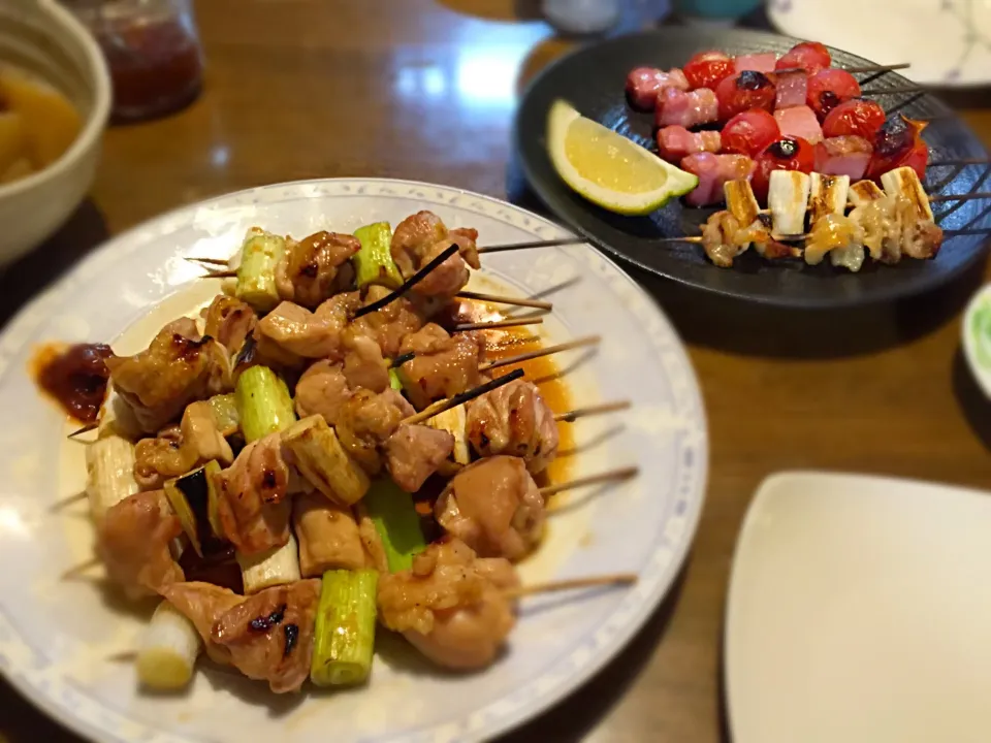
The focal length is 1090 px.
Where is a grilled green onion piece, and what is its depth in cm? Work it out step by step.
Position in the image: (344, 627)
Edge pixels: (336, 685), (353, 571)
Span in pixels = sqrt((353 - 336)^2 + (685 - 571)^2) = 115 px
True span: about 3.4 cm
Depth = focal length * true span / span in pixels = 1090 * 3.4 / 115 = 32.2 cm
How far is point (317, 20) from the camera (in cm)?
56.0
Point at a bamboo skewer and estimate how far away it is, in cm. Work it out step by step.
Position in the image: (572, 584)
Edge pixels: (503, 592), (637, 576)
Span in pixels = sqrt((637 - 503)^2 + (592 - 576)^2) = 135 px
True span: about 4.1 cm
Depth = focal length * true span / span in pixels = 1090 * 4.1 / 135 = 33.1 cm
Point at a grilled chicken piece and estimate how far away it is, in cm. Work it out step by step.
Position in the image: (255, 627)
Edge pixels: (162, 592), (311, 648)
Span in pixels = sqrt((311 - 162)^2 + (648 - 592)^2) = 159 px
True span: about 4.6 cm
Depth = focal length * true span / span in pixels = 1090 * 4.6 / 159 = 31.5 cm
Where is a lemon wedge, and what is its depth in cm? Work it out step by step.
Position in the image: (610, 165)
Edge pixels: (547, 130), (680, 195)
Span in pixels = sqrt((680 - 547)^2 + (195 - 130)^2) = 148 px
True span: about 6.0 cm
Depth = focal length * true span / span in pixels = 1090 * 6.0 / 148 = 44.2 cm
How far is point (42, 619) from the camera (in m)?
0.322
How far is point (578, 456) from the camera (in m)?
0.367
